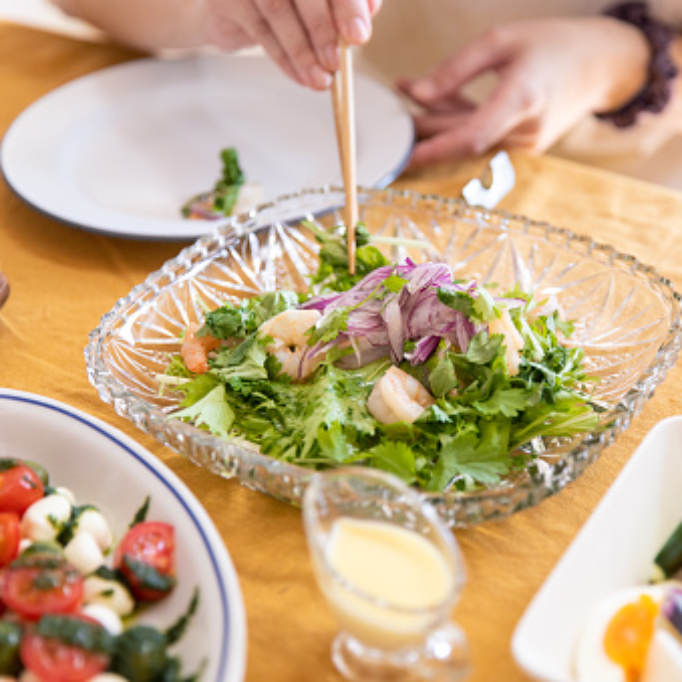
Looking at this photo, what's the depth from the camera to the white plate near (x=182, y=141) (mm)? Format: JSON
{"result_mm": 874}
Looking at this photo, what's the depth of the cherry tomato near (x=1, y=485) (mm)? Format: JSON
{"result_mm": 567}
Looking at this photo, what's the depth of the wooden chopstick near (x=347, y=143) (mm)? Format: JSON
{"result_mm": 707}
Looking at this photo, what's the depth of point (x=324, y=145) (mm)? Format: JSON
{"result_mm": 874}
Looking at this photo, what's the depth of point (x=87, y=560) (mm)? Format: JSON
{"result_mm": 551}
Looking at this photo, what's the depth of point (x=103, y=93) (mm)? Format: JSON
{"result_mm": 895}
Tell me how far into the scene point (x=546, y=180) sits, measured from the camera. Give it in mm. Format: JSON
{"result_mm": 844}
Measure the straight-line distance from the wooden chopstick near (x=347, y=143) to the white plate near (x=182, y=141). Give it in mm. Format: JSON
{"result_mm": 198}
